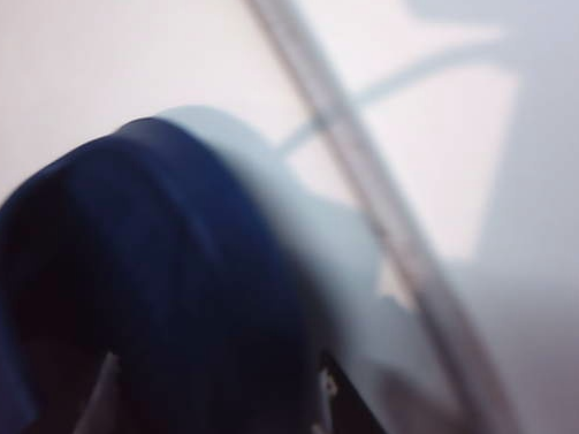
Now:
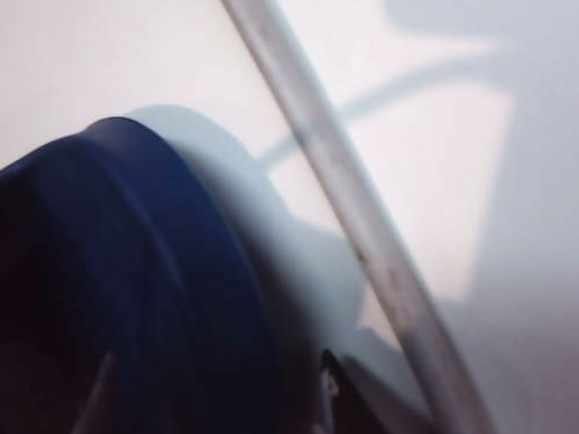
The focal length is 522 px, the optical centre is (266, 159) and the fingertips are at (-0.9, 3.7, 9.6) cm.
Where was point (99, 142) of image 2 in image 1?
[136, 140]
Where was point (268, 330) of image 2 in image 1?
[297, 306]
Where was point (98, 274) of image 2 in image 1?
[131, 267]
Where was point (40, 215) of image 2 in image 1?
[75, 212]
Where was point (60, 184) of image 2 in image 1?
[94, 182]
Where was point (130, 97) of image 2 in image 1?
[156, 100]
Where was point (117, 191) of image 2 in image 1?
[155, 183]
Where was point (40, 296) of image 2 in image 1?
[77, 288]
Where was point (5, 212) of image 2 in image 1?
[41, 211]
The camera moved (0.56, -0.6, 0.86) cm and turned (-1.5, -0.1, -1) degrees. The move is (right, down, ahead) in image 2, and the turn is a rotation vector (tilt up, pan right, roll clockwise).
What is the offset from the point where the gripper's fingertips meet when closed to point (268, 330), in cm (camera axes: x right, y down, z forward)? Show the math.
Same point in image 1: (297, 306)
Lens distortion: small
Corrected for the turn = (297, 306) rotated by (1.5, 0.1, 1) degrees = (295, 292)
Disparity in y = 292 - 330 = -38 px
Pixels from centre = 292 - 159 = 133 px
Depth = (focal length × move down - pixels from centre × move ahead) / disparity = (522 × (-0.6) - 133 × 0.86) / (-38) = (-313.2 - 114.38) / (-38) = -427.58 / (-38) = 11.3 cm
Right of the camera = (x - centre x) × depth / focal length = (268 - 266) × 11.3 / 522 = 0.0 cm
Down from the camera = (y - centre y) × depth / focal length = (330 - 159) × 11.3 / 522 = 3.7 cm
Offset = (right, down, depth) - fingertips = (0.0, 3.7, 11.3) - (-0.9, 3.7, 9.6) = (0.9, 0.0, 1.7) cm
Would closing now pinch that exact spot? maybe
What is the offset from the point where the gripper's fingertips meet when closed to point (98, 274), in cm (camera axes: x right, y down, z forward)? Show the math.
Same point in image 1: (131, 267)
Lens distortion: small
Corrected for the turn = (131, 267) rotated by (1.5, 0.1, 1) degrees = (131, 250)
Disparity in x = 131 - 98 = 33 px
Pixels from centre = 131 - 266 = -135 px
Depth = (focal length × move right - pixels from centre × move ahead) / disparity = (522 × 0.56 - (-135) × 0.86) / 33 = (292.32 - (-116.1)) / 33 = 408.42 / 33 = 12.4 cm
Right of the camera = (x - centre x) × depth / focal length = (98 - 266) × 12.4 / 522 = -4.0 cm
Down from the camera = (y - centre y) × depth / focal length = (274 - 159) × 12.4 / 522 = 2.7 cm
Offset = (right, down, depth) - fingertips = (-4.0, 2.7, 12.4) - (-0.9, 3.7, 9.6) = (-3.1, -1.0, 2.8) cm
Would closing now pinch that exact spot? no
